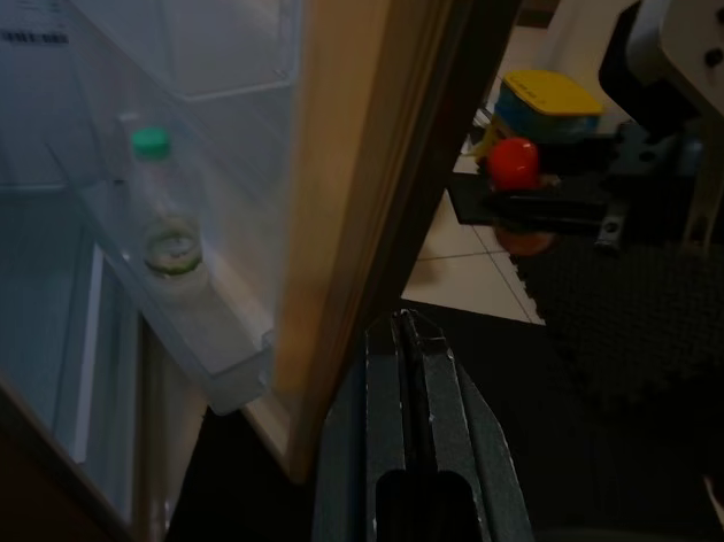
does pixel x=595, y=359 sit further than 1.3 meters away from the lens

Nope.

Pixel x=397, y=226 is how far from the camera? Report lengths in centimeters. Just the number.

28.2

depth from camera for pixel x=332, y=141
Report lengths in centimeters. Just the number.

27.5

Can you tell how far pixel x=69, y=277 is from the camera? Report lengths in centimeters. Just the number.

55.2

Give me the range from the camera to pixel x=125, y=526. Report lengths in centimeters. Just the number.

50.7

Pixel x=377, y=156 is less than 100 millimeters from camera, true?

Nope.

